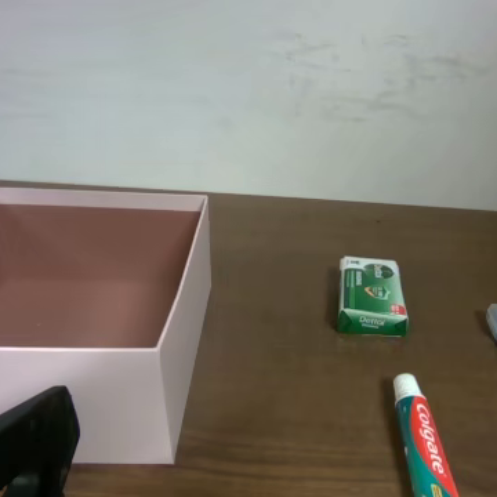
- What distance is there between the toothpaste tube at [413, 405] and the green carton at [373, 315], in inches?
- About 3.6 in, straight-line.
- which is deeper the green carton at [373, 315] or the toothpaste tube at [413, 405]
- I think the green carton.
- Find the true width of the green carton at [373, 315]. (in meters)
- roughly 0.053 m
